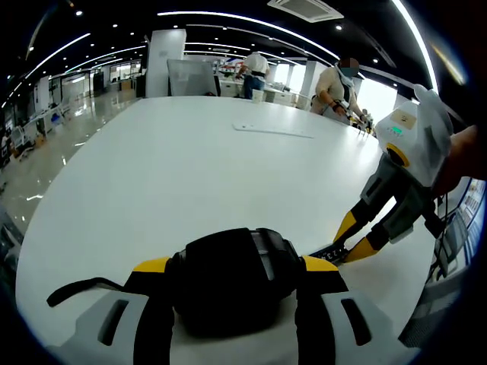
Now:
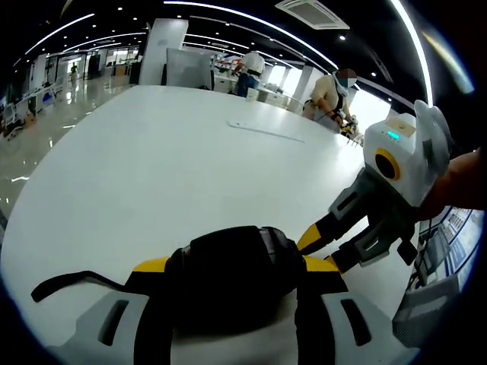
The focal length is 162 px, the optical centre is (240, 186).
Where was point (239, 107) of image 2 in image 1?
[245, 110]
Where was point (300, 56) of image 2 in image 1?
[301, 52]
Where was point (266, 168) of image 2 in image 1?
[276, 167]
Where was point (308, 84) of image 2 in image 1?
[313, 78]
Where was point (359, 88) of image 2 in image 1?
[364, 77]
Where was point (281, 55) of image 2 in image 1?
[282, 52]
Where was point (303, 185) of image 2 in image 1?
[316, 181]
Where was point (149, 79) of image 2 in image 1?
[155, 91]
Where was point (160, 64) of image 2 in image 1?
[163, 75]
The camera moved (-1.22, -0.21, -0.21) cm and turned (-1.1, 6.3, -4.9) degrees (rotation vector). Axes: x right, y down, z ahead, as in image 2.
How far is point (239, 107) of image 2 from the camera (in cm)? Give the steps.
Match in image 1: (245, 110)
Lens distortion: too large to triangulate
Estimated depth ≈ 68.0 cm
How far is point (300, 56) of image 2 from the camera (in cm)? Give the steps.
Match in image 1: (301, 52)
Lens distortion: too large to triangulate
Estimated depth ≈ 381.1 cm
